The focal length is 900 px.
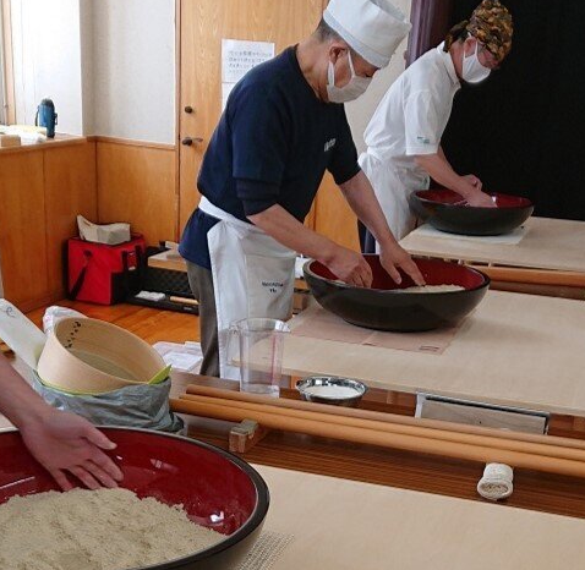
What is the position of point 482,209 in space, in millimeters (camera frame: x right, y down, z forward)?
(647, -256, 3039)

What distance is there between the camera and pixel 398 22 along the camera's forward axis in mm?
2196

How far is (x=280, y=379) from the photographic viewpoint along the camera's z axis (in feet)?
5.76

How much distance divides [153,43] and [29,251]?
1405 millimetres

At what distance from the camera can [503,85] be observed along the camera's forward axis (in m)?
5.39

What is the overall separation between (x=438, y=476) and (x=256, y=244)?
1.26 metres

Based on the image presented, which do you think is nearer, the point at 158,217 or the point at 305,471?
the point at 305,471

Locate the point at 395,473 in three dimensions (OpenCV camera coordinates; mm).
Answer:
(149, 272, 1272)

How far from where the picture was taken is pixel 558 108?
17.5 ft

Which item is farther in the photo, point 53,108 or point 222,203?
point 53,108

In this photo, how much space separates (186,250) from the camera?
2553mm

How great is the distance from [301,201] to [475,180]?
4.30 feet

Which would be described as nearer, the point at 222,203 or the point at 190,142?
the point at 222,203

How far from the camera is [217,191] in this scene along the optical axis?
7.83ft

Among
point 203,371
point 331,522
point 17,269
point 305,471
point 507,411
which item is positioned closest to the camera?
point 331,522

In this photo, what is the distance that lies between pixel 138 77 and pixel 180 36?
14.7 inches

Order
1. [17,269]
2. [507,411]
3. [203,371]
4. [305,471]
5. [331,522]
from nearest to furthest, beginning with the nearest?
[331,522], [305,471], [507,411], [203,371], [17,269]

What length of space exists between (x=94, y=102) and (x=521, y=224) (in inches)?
122

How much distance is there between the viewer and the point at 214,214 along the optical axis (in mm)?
2434

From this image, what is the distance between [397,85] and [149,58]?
2.21 meters

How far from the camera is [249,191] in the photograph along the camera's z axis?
2.13 metres

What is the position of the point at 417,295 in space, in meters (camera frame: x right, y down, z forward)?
(0.27, 0.02, 1.92)

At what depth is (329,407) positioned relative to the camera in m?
1.46
